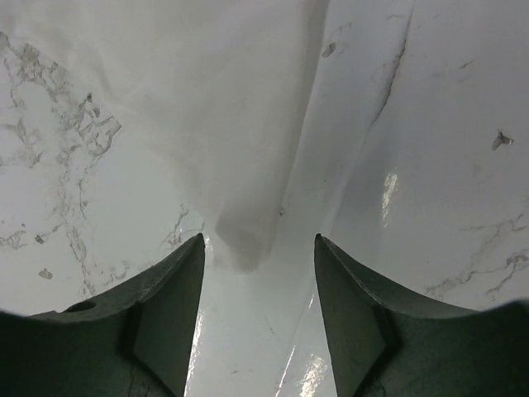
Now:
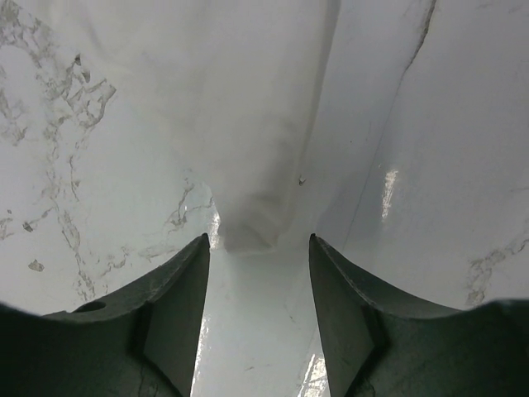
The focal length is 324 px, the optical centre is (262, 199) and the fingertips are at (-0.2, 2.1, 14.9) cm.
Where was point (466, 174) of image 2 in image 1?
[423, 214]
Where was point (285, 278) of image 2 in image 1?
[267, 295]
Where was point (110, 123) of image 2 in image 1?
[116, 153]
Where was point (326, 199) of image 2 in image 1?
[303, 229]
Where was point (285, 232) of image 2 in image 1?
[267, 256]
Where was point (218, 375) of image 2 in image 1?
[205, 378]
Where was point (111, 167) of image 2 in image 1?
[116, 191]
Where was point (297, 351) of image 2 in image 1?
[275, 359]
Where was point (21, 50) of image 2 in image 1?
[40, 86]
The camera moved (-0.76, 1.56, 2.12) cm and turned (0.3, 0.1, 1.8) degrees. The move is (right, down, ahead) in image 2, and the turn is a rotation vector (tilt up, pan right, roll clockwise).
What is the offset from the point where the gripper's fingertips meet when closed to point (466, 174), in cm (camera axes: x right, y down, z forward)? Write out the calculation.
Match in image 1: (423, 214)
Lens distortion: small
Without the rotation = (423, 214) rotated by (-0.3, -0.1, -1.8) degrees = (423, 211)
Parallax in x = 423 - 466 = -43 px
Pixels from centre = 423 - 262 = 161 px
Depth = (focal length · move right - pixels from centre · move ahead) / parallax = (324 · (-0.76) - 161 · 2.12) / (-43) = (-246.24 - 341.32) / (-43) = -587.56 / (-43) = 13.7 cm
Right of the camera = (x - centre x) · depth / focal length = (466 - 262) · 13.7 / 324 = 8.6 cm
Down from the camera = (y - centre y) · depth / focal length = (174 - 199) · 13.7 / 324 = -1.1 cm
From the fingertips = (right, down, depth) - fingertips = (8.6, -1.1, 13.7) - (-0.2, 2.1, 14.9) = (8.8, -3.2, -1.2) cm
Between the fingers? no
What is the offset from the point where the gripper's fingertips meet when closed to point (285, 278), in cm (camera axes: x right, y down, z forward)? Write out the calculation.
Match in image 1: (267, 295)
Lens distortion: small
Without the rotation = (267, 295) rotated by (-0.3, -0.1, -1.8) degrees = (269, 297)
Parallax in y = 297 - 278 = 19 px
Pixels from centre = 297 - 199 = 98 px
Depth = (focal length · move down - pixels from centre · move ahead) / parallax = (324 · 1.56 - 98 · 2.12) / 19 = (505.44 - 207.76) / 19 = 297.68 / 19 = 15.7 cm
Right of the camera = (x - centre x) · depth / focal length = (285 - 262) · 15.7 / 324 = 1.1 cm
Down from the camera = (y - centre y) · depth / focal length = (278 - 199) · 15.7 / 324 = 3.8 cm
From the fingertips = (right, down, depth) - fingertips = (1.1, 3.8, 15.7) - (-0.2, 2.1, 14.9) = (1.3, 1.7, 0.8) cm
Between the fingers? maybe
